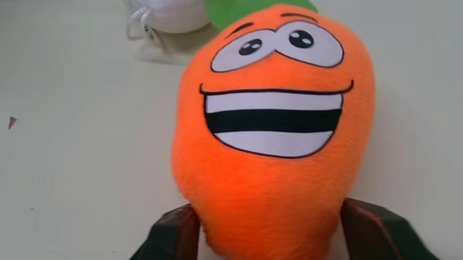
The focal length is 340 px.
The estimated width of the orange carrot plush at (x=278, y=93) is 0.058 m.
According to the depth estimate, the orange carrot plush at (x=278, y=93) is 0.095 m from the camera.
